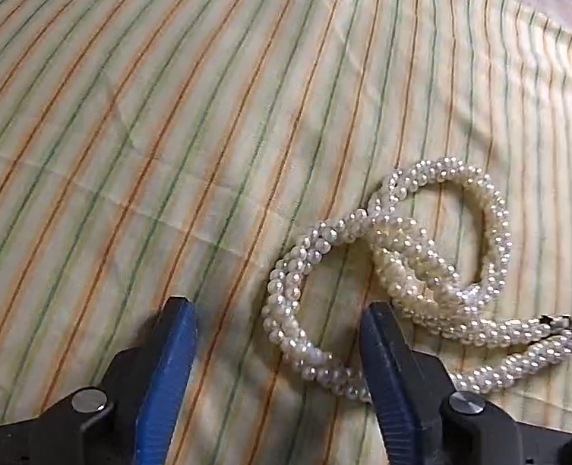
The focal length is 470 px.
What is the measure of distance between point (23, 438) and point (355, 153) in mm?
124

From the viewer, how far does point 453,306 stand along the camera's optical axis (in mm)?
129

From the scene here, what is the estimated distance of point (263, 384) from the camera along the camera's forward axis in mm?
116

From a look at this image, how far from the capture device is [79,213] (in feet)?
0.40

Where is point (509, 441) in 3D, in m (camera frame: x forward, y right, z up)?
(0.065, 0.037, -0.035)

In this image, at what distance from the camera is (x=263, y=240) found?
0.13m

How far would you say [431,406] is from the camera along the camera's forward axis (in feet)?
0.25

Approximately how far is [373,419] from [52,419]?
84 millimetres

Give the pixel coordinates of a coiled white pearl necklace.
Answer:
(425, 277)

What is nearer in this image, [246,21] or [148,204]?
[148,204]

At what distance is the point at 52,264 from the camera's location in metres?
0.11

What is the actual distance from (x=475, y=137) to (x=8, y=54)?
172 mm

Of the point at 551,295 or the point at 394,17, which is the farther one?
the point at 394,17

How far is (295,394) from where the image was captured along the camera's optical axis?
11.7cm

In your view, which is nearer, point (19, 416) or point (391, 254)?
point (19, 416)

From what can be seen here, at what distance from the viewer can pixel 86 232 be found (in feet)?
0.39

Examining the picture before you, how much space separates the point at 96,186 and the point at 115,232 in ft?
0.05

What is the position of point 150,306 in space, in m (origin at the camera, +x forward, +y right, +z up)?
(0.117, -0.035, -0.019)
